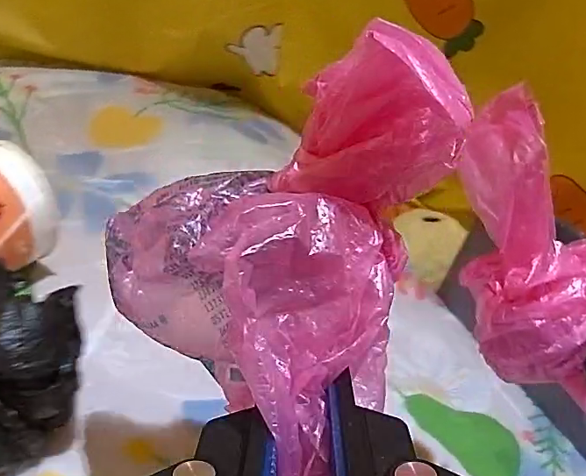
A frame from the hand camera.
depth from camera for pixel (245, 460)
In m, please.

0.083 metres

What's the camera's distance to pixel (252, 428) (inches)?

3.6 inches

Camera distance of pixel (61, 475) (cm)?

19.1 centimetres

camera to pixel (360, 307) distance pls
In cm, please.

10.9 centimetres

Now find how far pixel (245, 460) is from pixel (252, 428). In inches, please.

0.3 inches

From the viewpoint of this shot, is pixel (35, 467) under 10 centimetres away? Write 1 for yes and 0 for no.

0

